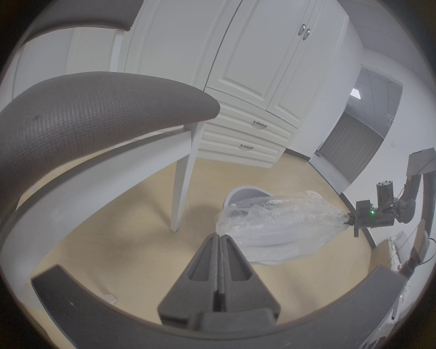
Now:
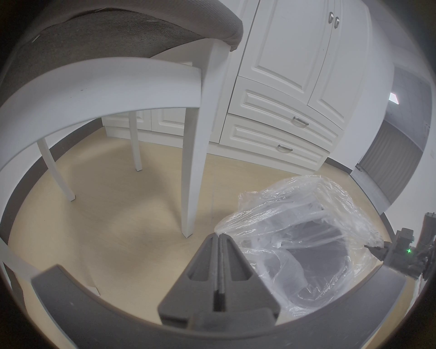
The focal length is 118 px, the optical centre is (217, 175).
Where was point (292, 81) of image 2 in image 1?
[254, 90]
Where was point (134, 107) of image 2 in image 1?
[160, 167]
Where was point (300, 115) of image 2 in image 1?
[259, 119]
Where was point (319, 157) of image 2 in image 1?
[277, 152]
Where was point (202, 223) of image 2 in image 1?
[184, 218]
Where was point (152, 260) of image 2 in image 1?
[152, 256]
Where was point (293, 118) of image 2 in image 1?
[254, 122]
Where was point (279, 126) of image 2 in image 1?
[241, 129]
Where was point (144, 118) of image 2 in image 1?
hidden
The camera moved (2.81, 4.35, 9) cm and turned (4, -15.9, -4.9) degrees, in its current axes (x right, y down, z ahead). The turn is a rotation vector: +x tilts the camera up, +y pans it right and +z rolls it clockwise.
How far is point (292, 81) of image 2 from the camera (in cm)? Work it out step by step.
Same point in image 1: (254, 90)
Lens distortion: too large to triangulate
Depth by eye ≈ 40.7 cm
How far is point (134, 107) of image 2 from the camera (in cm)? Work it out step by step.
Same point in image 1: (160, 167)
Lens distortion: too large to triangulate
Depth by eye ≈ 6.5 cm
